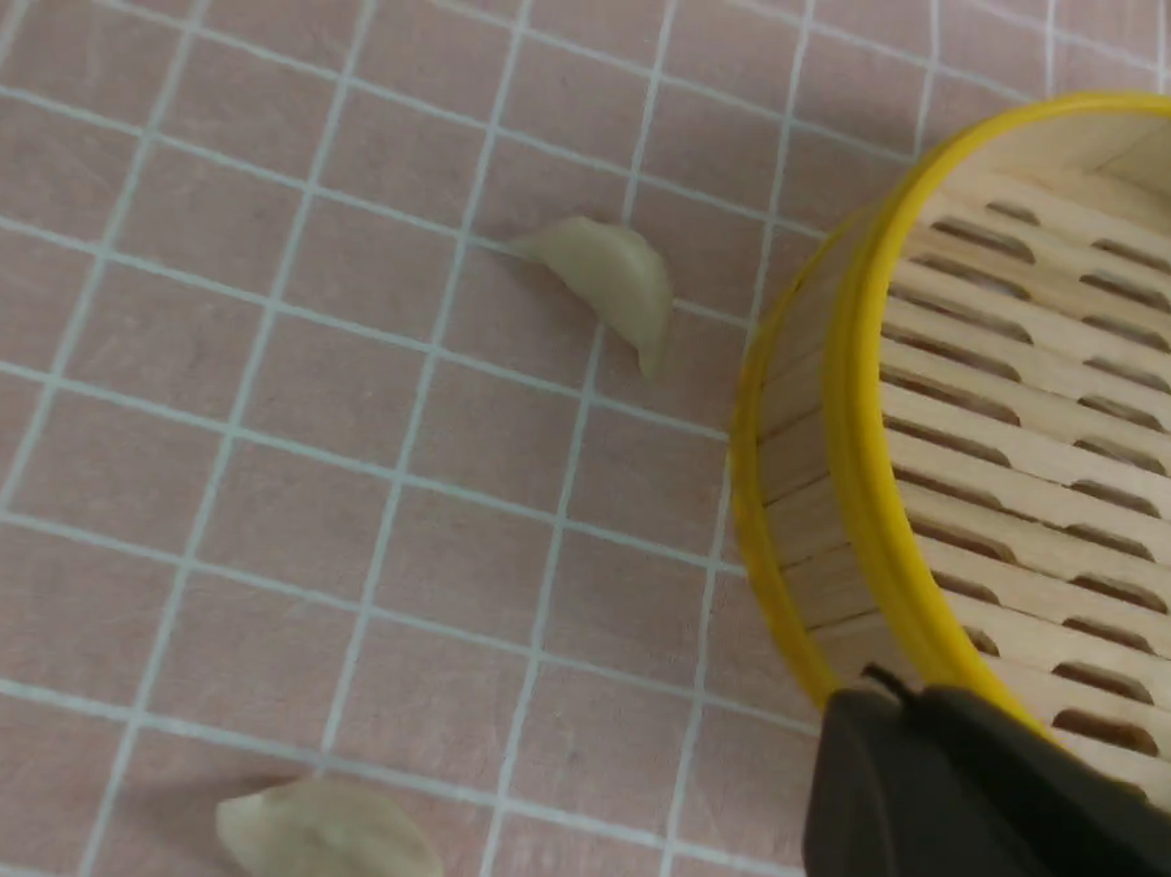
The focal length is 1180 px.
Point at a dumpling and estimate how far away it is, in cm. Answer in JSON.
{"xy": [339, 854], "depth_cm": 30.9}
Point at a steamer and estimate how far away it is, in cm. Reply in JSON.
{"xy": [846, 429], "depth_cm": 30.0}
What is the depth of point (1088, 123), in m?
0.362
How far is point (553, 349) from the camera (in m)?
0.373
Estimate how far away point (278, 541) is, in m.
0.331
